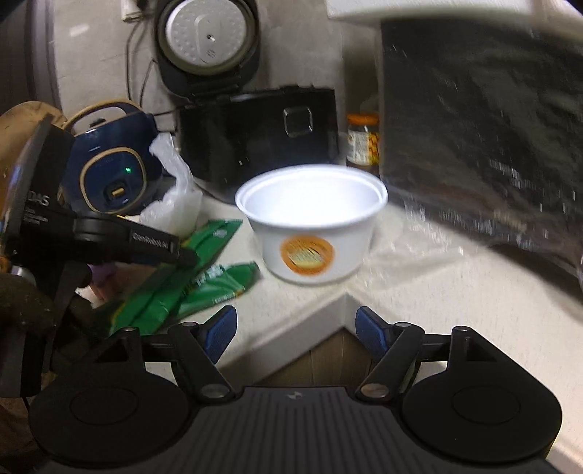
i need the depth for the spot at (420,334)
about 0.087 m
Using depth, how far is the spot at (411,213) from the spot at (122,271)?
about 0.374 m
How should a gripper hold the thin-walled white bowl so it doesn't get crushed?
Gently, with light pressure
how far the spot at (259,135) from the black foil-wrapped block at (481,120)
about 0.285 m
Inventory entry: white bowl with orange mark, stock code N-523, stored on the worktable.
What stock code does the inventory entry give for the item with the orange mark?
The stock code is N-523.
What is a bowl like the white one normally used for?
It is normally used for holding or serving food.
What's the range from the camera to the spot at (259,135)?
about 0.358 m
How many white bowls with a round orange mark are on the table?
There is one such bowl.
